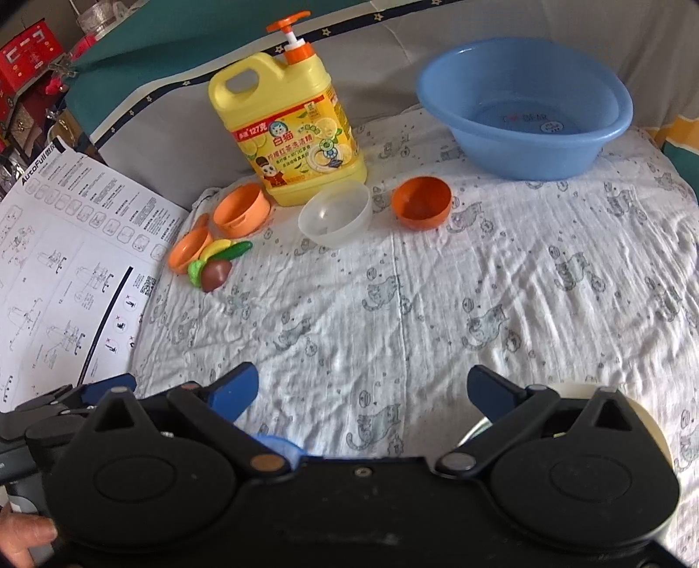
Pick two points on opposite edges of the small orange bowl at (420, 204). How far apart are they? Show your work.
Physical size ≈ 6.5 cm
Edges: (391, 203), (451, 203)
Size in the image = 451 − 391 = 60 px
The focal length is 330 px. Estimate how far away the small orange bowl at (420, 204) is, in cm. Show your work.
Depth = focal length × physical size ÷ size in the image = 330 × 6.5 ÷ 60 = 35.8 cm
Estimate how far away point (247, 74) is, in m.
0.36
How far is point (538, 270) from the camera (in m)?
0.27
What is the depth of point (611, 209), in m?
0.27
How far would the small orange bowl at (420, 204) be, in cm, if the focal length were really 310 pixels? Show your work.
Depth = focal length × physical size ÷ size in the image = 310 × 6.5 ÷ 60 = 33.6 cm
